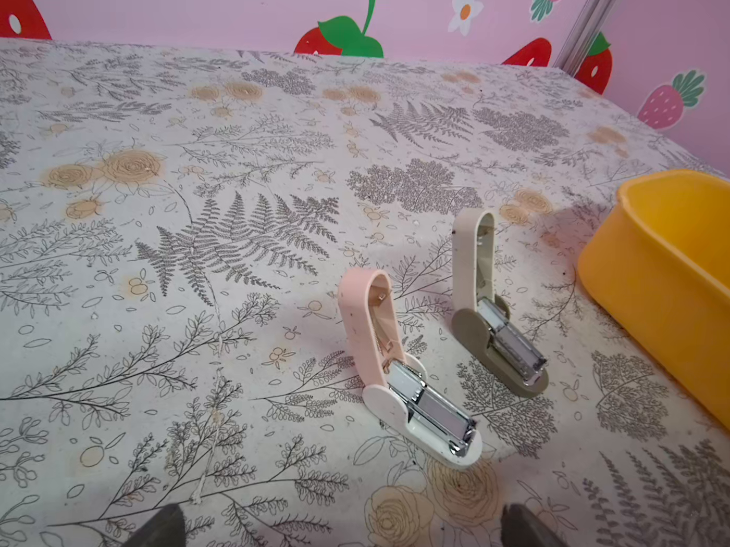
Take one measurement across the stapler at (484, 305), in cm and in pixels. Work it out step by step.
True span ≈ 10.6 cm
Edges: (454, 221), (517, 395)
Apparent span = √((517 − 454)² + (395 − 221)²) = 185 px
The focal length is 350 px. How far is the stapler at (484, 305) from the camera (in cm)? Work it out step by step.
Distance from the camera = focal length × true span ÷ apparent span = 350 × 10.6 ÷ 185 = 20.1 cm
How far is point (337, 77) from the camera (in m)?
0.452
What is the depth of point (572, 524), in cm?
17.6
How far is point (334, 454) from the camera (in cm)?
17.5
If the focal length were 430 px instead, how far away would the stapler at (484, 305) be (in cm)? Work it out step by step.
Distance from the camera = focal length × true span ÷ apparent span = 430 × 10.6 ÷ 185 = 24.6 cm
